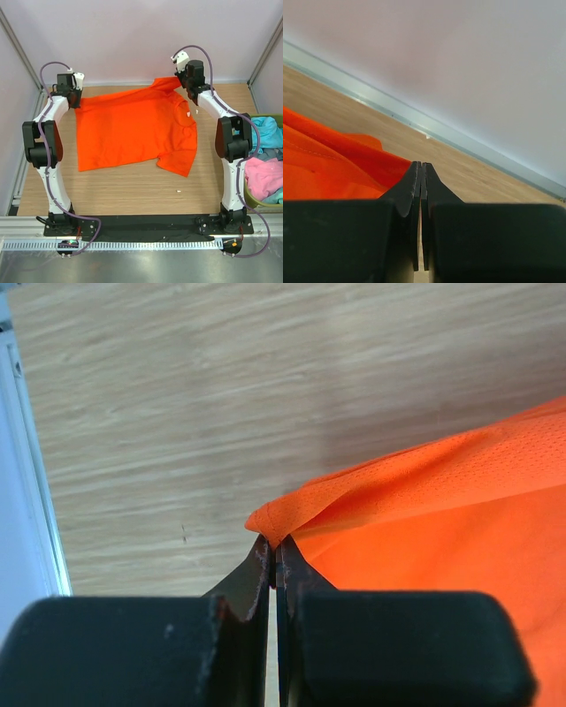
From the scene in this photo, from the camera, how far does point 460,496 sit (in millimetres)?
158

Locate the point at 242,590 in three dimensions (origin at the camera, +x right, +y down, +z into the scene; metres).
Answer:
(-0.010, 0.023, 0.085)

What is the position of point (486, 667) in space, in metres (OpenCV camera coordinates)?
(0.018, 0.015, 0.030)

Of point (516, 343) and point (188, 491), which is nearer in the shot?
point (516, 343)

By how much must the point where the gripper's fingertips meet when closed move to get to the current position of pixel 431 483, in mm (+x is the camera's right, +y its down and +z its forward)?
(70, -25, 7)

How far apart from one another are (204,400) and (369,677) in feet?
0.742

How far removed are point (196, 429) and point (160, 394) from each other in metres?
0.036

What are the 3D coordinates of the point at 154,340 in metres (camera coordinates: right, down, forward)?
(-0.088, -0.107, 0.235)

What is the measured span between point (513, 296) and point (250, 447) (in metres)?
0.170

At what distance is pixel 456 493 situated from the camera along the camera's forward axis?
6.18 inches

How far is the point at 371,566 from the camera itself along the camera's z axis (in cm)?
21.3

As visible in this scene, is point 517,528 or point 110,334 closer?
point 517,528

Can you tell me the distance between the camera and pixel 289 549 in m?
0.123

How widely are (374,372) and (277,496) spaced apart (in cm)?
9.7

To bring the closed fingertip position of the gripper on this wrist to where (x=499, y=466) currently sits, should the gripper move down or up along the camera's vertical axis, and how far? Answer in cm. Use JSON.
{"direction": "up", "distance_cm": 3.2}

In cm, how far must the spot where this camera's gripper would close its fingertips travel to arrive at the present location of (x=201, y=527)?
11.0

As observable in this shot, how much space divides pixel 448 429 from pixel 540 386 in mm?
51

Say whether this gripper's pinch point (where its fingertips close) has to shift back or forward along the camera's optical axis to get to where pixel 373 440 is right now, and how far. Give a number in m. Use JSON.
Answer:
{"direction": "forward", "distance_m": 0.063}

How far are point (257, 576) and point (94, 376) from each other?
0.747 ft

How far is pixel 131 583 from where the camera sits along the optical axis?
26.3 centimetres

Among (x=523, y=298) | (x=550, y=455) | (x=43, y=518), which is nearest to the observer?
(x=550, y=455)

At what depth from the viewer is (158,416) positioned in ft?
0.791

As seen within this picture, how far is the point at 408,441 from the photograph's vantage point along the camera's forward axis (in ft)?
0.680

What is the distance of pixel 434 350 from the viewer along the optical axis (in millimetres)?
198

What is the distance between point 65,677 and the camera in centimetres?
2.9

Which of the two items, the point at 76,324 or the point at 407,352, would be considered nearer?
the point at 407,352

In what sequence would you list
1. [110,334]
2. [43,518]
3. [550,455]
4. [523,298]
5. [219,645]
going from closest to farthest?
[219,645] → [550,455] → [523,298] → [110,334] → [43,518]
